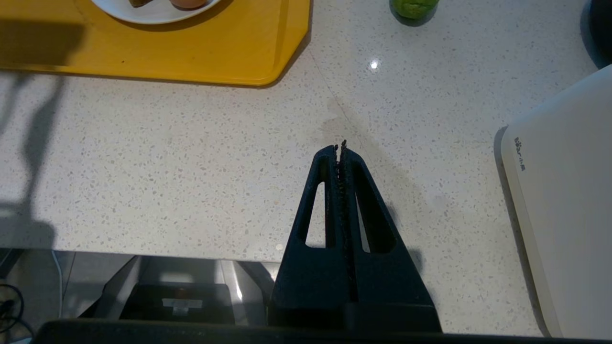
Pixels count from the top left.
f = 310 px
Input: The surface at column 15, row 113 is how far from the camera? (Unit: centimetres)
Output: 33
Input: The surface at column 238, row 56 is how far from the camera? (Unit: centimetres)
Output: 37
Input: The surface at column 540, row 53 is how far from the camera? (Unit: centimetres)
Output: 39
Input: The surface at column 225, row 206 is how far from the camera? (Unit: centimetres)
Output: 32
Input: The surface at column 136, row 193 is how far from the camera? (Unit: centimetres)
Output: 31
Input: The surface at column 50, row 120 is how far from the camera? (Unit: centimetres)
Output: 34
